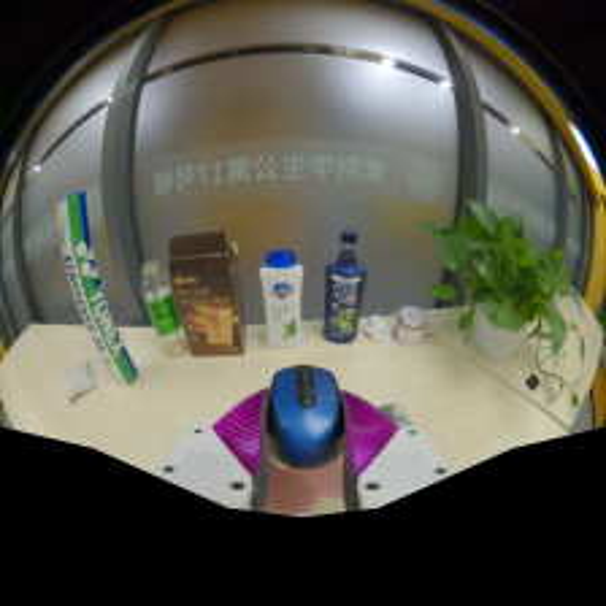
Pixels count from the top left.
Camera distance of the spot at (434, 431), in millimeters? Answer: 300 millimeters
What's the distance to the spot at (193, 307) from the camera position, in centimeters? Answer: 40.6 centimeters
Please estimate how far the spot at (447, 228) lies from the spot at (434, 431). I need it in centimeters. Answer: 43.0 centimeters
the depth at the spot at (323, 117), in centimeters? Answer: 43.4 centimeters
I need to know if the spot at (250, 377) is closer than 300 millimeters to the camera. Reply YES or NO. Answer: NO
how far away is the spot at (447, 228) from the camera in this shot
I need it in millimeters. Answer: 455 millimeters
